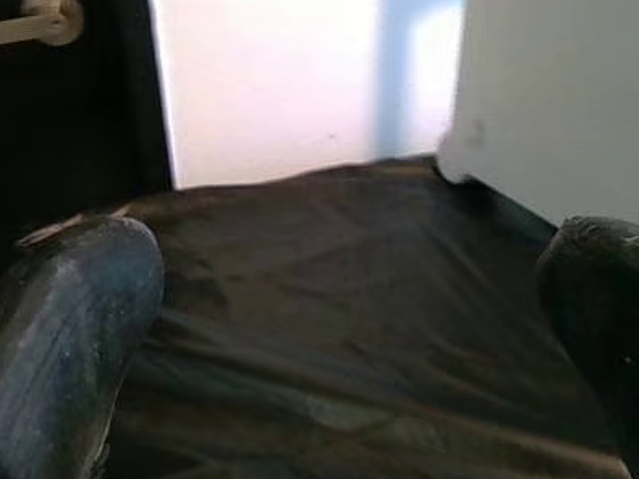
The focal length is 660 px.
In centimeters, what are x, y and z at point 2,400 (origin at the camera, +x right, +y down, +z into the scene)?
(-2.9, 1.5, 5.9)

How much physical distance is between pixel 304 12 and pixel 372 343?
16.32 inches

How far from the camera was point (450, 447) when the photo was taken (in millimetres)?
334

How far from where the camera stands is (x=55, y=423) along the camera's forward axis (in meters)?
0.07

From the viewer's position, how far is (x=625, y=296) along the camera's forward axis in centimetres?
8.2

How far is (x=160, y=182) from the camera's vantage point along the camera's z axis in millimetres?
718

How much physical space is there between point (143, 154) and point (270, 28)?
7.58 inches

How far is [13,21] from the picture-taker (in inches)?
26.04

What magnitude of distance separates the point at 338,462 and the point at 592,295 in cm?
26.0

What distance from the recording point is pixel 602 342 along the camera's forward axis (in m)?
0.09

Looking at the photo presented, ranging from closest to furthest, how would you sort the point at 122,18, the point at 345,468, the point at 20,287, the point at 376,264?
the point at 20,287 → the point at 345,468 → the point at 376,264 → the point at 122,18

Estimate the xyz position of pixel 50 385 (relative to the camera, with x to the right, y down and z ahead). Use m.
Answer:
(-0.027, 0.015, 0.066)

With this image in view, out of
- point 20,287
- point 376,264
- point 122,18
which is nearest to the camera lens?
point 20,287

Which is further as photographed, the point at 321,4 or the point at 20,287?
the point at 321,4

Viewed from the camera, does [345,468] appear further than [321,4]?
No

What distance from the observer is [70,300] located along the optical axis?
72 millimetres

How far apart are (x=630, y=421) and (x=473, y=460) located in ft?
0.86

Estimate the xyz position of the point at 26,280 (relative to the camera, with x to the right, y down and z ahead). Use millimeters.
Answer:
(-32, 5, 71)

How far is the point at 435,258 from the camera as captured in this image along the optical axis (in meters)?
0.52

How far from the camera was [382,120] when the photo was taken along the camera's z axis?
30.42 inches

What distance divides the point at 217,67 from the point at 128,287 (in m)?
0.64

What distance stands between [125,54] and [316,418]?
456 mm

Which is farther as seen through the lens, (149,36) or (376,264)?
(149,36)
